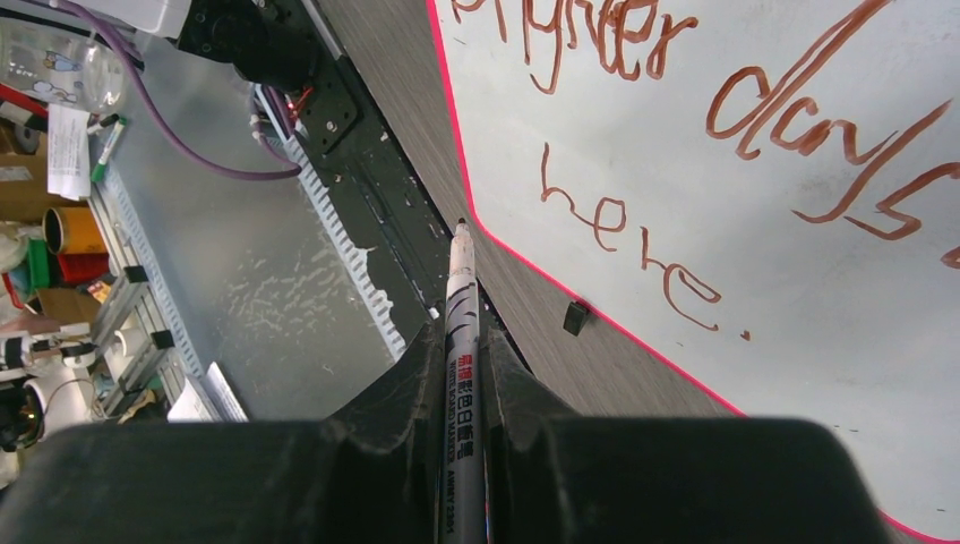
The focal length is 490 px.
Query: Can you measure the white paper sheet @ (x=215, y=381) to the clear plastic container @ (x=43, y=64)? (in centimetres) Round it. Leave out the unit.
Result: 50
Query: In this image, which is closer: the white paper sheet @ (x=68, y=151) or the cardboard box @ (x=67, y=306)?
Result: white paper sheet
